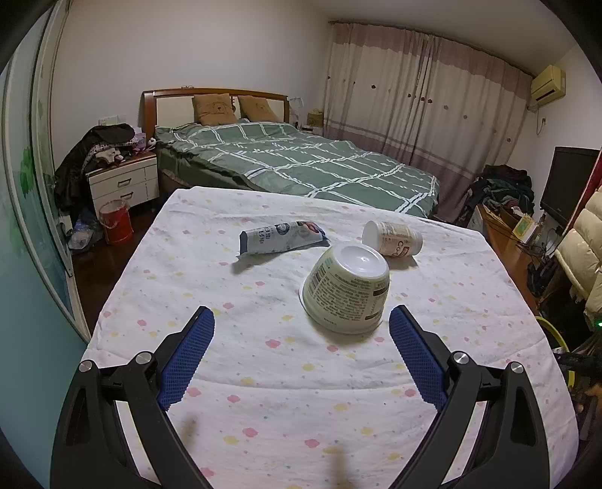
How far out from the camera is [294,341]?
0.593ft

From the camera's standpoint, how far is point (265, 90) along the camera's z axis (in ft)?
7.566

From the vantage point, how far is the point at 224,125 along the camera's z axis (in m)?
1.805

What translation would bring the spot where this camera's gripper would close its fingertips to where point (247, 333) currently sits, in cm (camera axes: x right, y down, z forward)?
(-4.2, 3.6, 4.9)

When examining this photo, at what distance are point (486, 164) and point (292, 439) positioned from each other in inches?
117.73

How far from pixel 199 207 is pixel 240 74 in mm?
2501

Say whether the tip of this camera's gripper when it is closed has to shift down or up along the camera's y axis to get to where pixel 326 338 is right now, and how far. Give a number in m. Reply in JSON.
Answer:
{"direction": "down", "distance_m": 0.043}

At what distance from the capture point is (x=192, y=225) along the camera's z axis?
286mm

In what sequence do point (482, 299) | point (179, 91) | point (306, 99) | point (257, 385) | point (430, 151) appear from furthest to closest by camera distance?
point (306, 99)
point (430, 151)
point (179, 91)
point (482, 299)
point (257, 385)

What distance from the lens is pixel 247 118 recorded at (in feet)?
7.087

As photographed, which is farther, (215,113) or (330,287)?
(215,113)

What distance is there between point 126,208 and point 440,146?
3.269m

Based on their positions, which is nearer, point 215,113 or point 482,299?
point 482,299

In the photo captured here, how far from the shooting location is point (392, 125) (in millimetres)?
2553

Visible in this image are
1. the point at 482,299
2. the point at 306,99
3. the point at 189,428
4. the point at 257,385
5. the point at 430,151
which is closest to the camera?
the point at 189,428

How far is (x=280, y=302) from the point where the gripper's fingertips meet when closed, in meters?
0.086

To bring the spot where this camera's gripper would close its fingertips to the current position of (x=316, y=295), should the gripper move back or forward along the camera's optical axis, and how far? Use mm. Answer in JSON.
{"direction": "forward", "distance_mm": 74}

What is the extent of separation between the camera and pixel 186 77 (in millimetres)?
1528

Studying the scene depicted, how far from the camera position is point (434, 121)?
7.257 ft

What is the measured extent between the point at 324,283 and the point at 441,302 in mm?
169

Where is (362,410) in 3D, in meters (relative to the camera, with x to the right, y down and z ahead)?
(0.046, 0.119, 0.135)

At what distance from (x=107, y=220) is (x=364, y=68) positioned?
11.121 ft

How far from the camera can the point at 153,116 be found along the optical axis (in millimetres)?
1443

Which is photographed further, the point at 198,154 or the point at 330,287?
the point at 198,154

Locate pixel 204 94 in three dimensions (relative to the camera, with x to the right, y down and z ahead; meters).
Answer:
(-0.889, -1.446, 1.706)

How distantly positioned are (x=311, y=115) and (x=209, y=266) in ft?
11.625

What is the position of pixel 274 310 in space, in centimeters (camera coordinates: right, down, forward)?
(-2.2, 5.7, 20.4)
